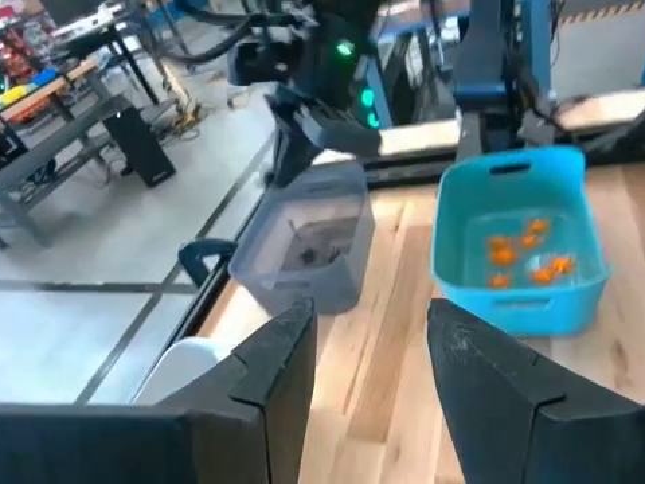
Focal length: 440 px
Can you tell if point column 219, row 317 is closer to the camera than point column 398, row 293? no
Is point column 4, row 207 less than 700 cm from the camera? yes
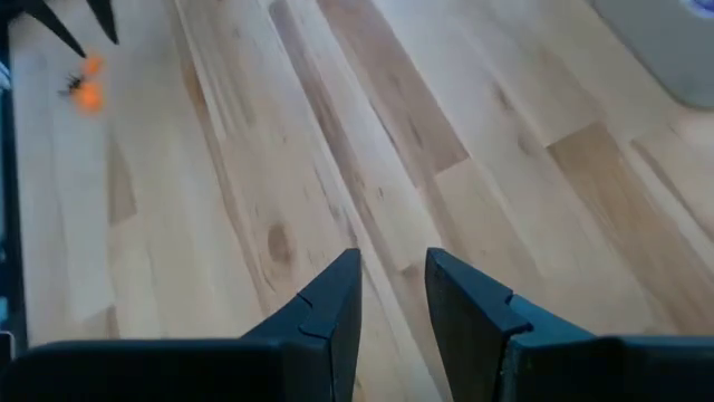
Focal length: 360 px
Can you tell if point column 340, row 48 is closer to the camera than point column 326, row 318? no
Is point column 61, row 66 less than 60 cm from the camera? yes
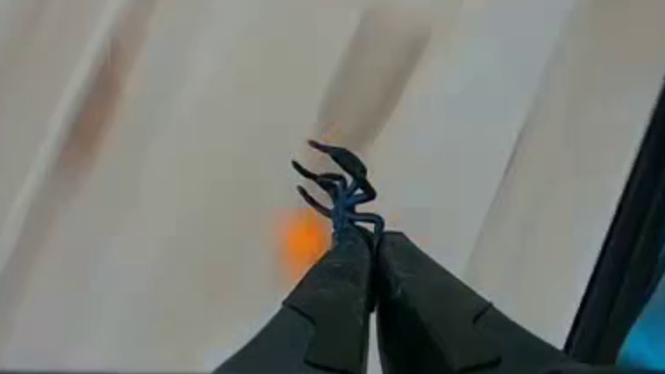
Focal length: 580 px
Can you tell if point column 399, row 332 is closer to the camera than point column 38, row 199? yes
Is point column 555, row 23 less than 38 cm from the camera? yes
